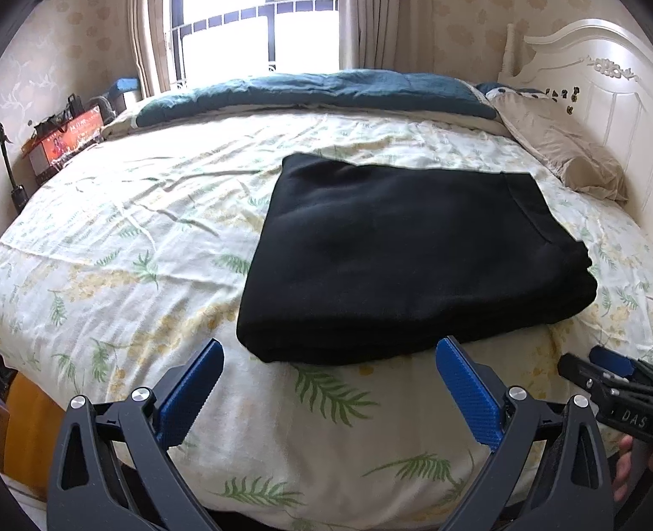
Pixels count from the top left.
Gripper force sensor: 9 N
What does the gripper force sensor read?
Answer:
9 N
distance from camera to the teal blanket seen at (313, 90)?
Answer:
65.1 centimetres
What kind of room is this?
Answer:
It looks like a bedroom with a window and patterned wallpaper.
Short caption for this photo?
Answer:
Folded black cloth on a bed
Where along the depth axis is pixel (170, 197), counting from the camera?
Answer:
31.8 centimetres
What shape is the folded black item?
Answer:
Roughly rectangular
